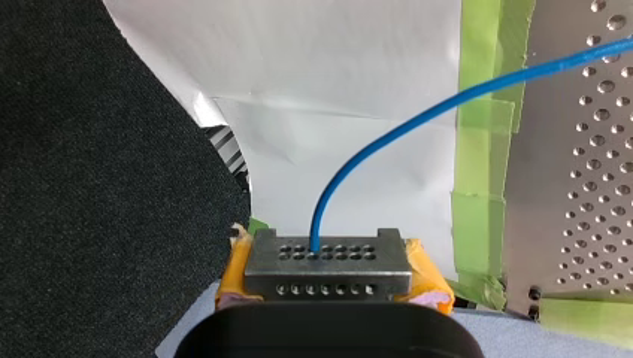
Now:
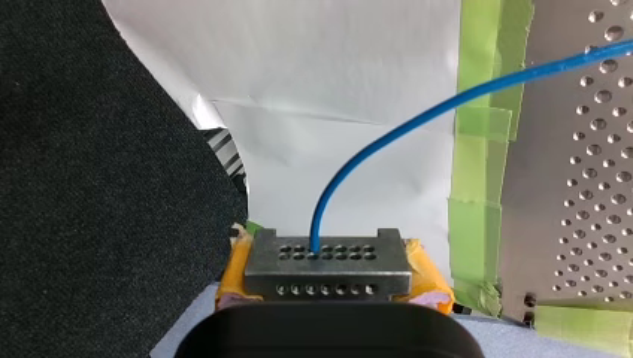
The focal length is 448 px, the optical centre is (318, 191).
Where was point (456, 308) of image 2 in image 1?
[459, 303]
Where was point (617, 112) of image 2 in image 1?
[620, 102]
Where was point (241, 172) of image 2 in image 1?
[243, 169]
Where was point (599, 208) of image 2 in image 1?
[603, 199]
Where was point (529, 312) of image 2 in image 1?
[534, 306]
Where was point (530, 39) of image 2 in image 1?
[532, 30]
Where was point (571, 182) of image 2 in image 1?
[574, 174]
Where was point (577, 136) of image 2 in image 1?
[580, 127]
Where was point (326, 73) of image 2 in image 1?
[327, 68]
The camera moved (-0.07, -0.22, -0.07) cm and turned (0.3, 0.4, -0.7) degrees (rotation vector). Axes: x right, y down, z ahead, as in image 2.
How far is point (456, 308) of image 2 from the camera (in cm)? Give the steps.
Same point in image 1: (459, 303)
Lens distortion: small
With the camera's turn undone = (459, 303) rotated by (-0.3, -0.4, 0.7) degrees = (454, 307)
Parallax in x = 454 - 456 = -2 px, too small to triangulate
Depth by eye ≈ 48.7 cm
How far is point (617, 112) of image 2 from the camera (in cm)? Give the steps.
Same point in image 1: (620, 102)
Lens distortion: small
With the camera's turn undone = (620, 102) rotated by (-0.3, -0.4, 0.7) degrees = (616, 108)
Parallax in y = 108 - 112 = -4 px, too small to triangulate
Depth by eye ≈ 28.4 cm
